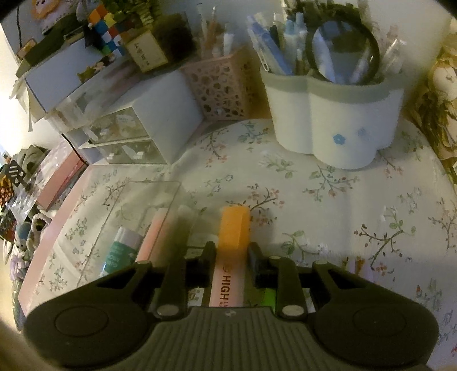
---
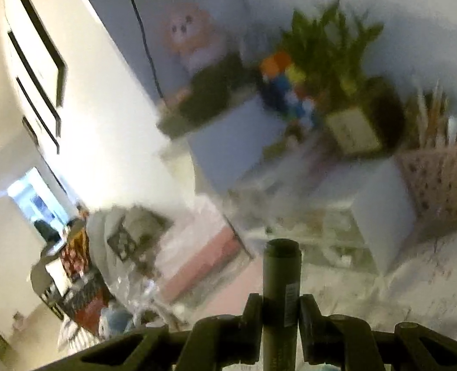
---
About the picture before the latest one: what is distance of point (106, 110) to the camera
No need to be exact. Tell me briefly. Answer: Looks like 23 cm.
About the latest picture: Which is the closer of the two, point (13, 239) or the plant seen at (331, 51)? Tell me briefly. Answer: That's the plant seen at (331, 51).
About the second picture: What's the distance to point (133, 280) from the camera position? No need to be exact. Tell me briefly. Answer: Roughly 67 cm.
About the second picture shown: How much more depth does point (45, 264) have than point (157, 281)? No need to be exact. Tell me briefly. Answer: by 212 cm
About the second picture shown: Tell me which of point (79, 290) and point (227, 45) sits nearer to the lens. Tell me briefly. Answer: Point (227, 45) sits closer.
